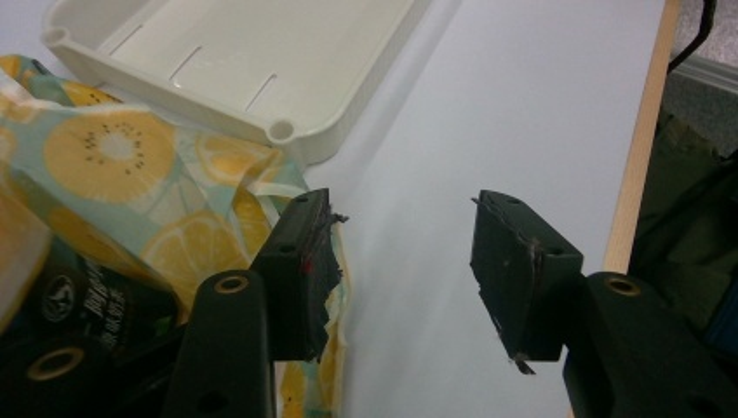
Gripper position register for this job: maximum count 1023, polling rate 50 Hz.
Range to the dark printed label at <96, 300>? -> 118 millimetres.
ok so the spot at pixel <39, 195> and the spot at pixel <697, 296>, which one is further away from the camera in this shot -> The spot at pixel <697, 296>.
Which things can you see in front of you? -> I see a fruit-patterned fabric item, a dark printed package, an off-white plastic tray, a white table with a wood-coloured edge, and my gripper's fingers.
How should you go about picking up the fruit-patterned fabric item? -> Pinch a fold of the fabric gently and lift slowly, so that whatever is inside doesn't spill out.
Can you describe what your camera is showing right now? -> My open black gripper is over a white tabletop, with a fruit-patterned fabric item holding a dark printed package on the left and an off-white plastic tray behind it.
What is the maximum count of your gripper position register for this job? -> 1023 counts.
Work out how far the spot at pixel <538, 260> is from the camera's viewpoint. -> 74 millimetres.
